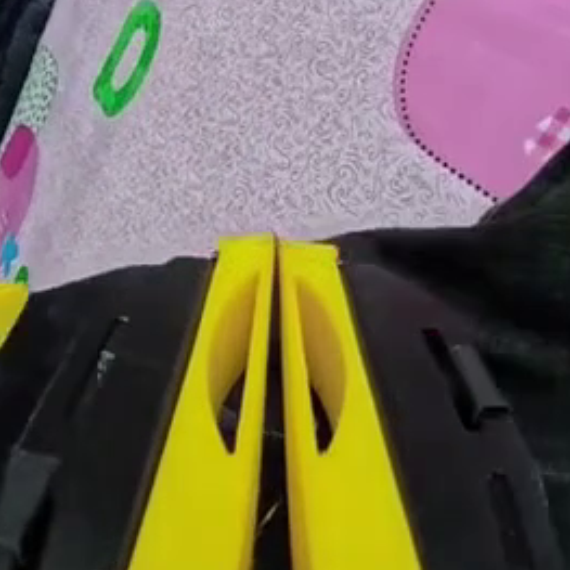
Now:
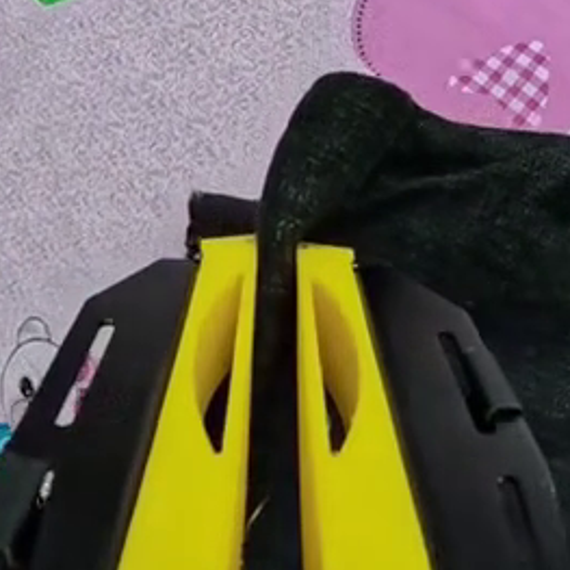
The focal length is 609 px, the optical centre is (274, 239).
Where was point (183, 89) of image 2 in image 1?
[220, 201]
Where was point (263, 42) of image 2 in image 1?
[297, 131]
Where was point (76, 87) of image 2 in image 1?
[129, 207]
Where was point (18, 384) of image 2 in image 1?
hidden
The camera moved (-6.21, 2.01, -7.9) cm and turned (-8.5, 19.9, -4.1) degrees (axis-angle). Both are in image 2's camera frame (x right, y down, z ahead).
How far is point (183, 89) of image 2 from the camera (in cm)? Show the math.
Match in image 1: (220, 201)
Lens distortion: small
Corrected for the turn = (220, 201) rotated by (8.5, -19.9, 4.1) degrees = (-7, 87)
Disparity in x = -7 − 183 = -190 px
Pixels from centre = -7 − 274 = -281 px
Depth = (focal length × move right − pixels from centre × move ahead) ÷ disparity = (609 × (-6.21) − (-281) × (-7.9)) ÷ (-190) = (-3781.89 − 2219.9) ÷ (-190) = -6001.79 ÷ (-190) = 31.6 cm
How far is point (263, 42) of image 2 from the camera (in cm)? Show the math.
Match in image 1: (297, 131)
Lens distortion: small
Corrected for the turn = (297, 131) rotated by (8.5, -19.9, 4.1) degrees = (88, 20)
Disparity in x = 88 − 263 = -175 px
Pixels from centre = 88 − 274 = -186 px
Depth = (focal length × move right − pixels from centre × move ahead) ÷ disparity = (609 × (-6.21) − (-186) × (-7.9)) ÷ (-175) = (-3781.89 − 1469.4) ÷ (-175) = -5251.29 ÷ (-175) = 30.0 cm
